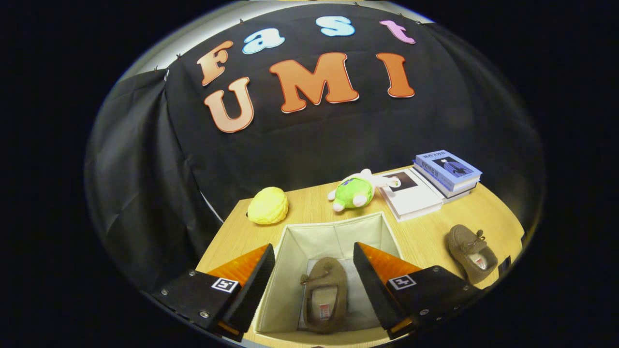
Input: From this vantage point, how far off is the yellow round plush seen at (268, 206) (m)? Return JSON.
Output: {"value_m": 0.519}
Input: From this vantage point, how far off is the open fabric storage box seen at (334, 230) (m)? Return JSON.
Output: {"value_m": 0.284}
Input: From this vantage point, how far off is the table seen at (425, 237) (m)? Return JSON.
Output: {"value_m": 0.318}
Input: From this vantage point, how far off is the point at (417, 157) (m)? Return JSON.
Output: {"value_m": 0.542}
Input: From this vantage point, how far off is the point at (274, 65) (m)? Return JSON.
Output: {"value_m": 0.522}
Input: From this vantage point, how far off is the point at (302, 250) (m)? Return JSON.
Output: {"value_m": 0.331}
